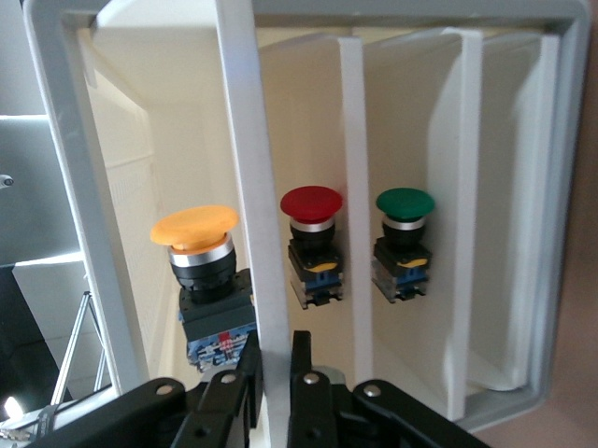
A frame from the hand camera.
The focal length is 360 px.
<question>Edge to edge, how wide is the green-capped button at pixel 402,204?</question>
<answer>Just about 4 centimeters.</answer>
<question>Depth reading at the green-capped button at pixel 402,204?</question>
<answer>Roughly 24 centimeters from the viewpoint.</answer>
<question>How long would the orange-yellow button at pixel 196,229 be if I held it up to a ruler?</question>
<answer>Estimated 5 centimeters.</answer>
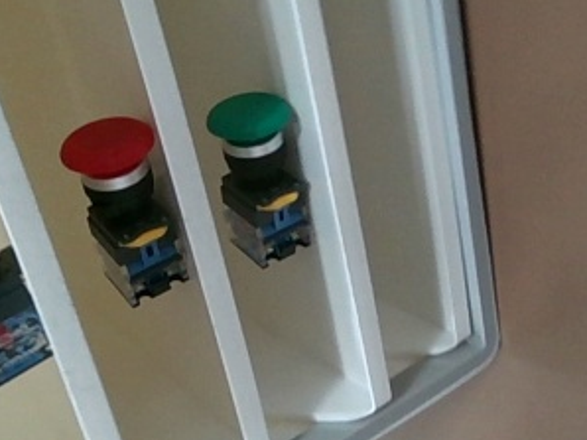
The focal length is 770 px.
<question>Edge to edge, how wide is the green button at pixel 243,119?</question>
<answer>Just about 4 centimeters.</answer>
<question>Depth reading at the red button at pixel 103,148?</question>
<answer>Roughly 31 centimeters from the viewpoint.</answer>
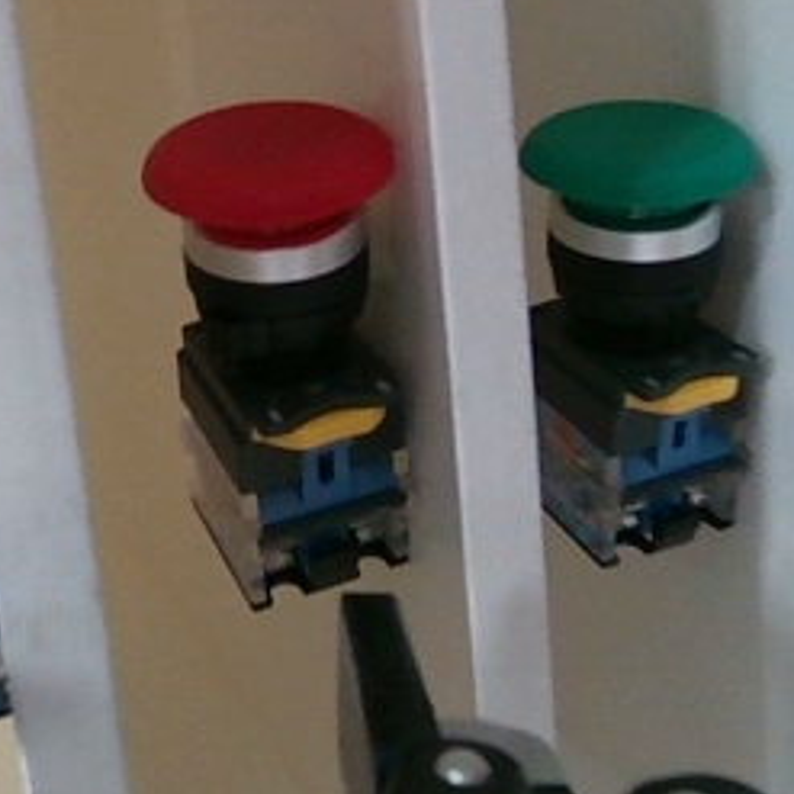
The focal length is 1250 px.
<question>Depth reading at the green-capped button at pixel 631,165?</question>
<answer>Roughly 21 centimeters from the viewpoint.</answer>
